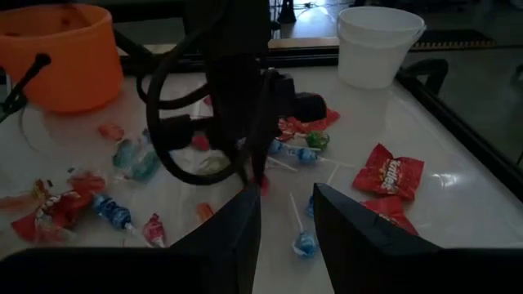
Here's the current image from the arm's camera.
<question>Pulling a blind down over this picture from the top, which disappears first: the red packet at (389, 176) or the candy at (153, 232)?</question>
<answer>the red packet</answer>
<question>Which of the red packet at (389, 176) or the candy at (153, 232) would come nearer the other if slid leftward in the camera's view?</question>
<answer>the red packet</answer>
<question>If crop_x is updated from the candy at (153, 232)'s center x to the red packet at (389, 176)'s center x, does the crop move toward the left or right?</question>
<answer>right</answer>
<question>Scanning sideways across the image, starting from which edge, right or left, would the bucket at (380, 31) turn up later?</question>
<answer>left</answer>
